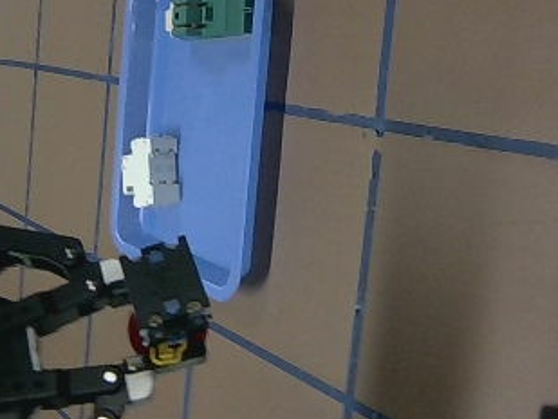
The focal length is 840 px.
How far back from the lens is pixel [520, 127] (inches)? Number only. 23.4
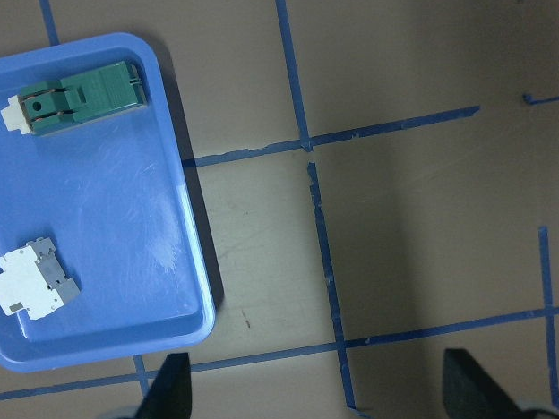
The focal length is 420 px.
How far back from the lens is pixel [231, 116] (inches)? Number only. 17.4
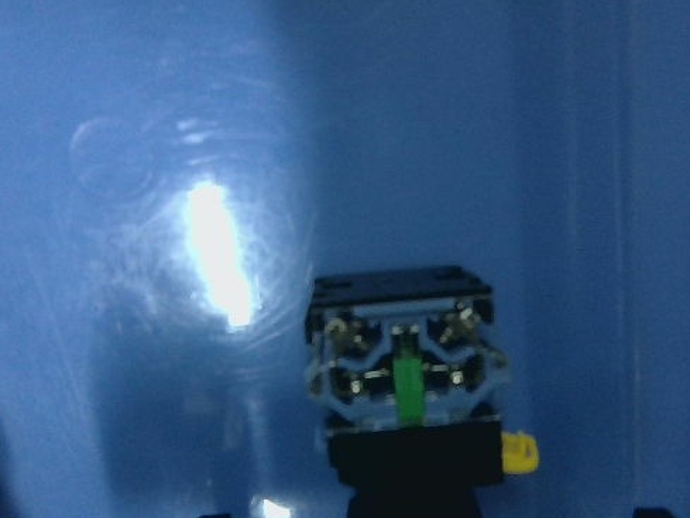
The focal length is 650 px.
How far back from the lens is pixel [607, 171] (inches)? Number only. 5.4
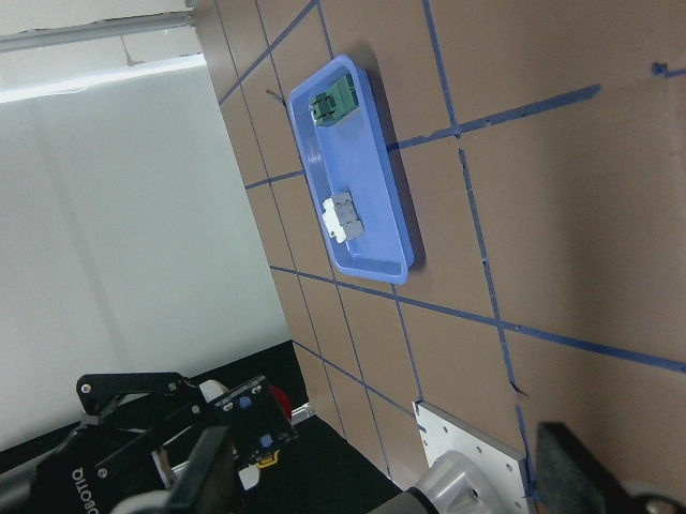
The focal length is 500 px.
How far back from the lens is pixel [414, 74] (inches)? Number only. 23.5
